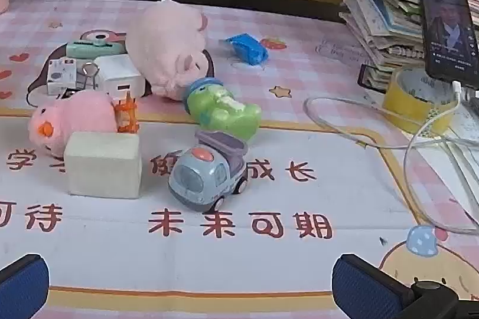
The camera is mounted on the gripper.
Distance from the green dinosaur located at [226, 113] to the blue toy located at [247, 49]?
~0.191 m.
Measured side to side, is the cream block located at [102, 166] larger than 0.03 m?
Yes.
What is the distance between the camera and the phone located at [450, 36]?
~0.449 m.
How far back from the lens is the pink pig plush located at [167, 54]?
~0.411 m.
